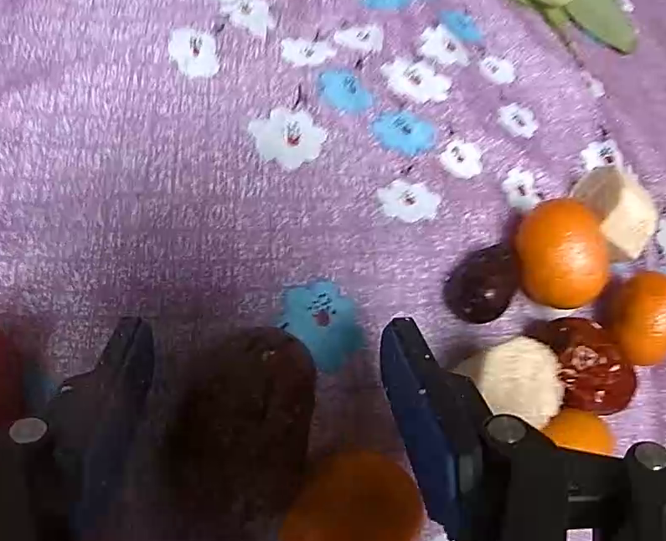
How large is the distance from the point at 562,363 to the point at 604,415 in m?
0.043

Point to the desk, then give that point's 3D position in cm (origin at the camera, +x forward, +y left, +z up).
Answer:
[36,134], at (14.2, 9.6, 4.2)

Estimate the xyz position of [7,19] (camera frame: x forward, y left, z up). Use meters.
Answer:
(0.154, 0.126, 0.096)

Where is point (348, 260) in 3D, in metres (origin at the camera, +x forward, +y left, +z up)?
(0.157, -0.005, 0.003)

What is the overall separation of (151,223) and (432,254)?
0.292 ft

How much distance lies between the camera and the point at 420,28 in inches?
8.20

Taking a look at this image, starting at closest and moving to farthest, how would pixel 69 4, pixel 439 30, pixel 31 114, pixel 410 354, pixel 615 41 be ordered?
pixel 410 354
pixel 31 114
pixel 69 4
pixel 439 30
pixel 615 41

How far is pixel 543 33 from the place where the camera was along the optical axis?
0.236 m

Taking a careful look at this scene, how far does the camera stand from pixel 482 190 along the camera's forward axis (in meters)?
0.183

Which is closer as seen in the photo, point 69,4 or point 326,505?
point 326,505

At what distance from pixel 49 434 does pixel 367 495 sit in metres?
0.071

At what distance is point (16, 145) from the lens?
0.139 m

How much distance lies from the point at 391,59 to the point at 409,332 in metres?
0.129

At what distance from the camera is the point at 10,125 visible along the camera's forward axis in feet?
0.460

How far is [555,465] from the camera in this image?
2.85 inches

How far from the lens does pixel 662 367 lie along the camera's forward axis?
0.178 metres

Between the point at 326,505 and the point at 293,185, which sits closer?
the point at 326,505

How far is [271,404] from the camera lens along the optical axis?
0.111 metres
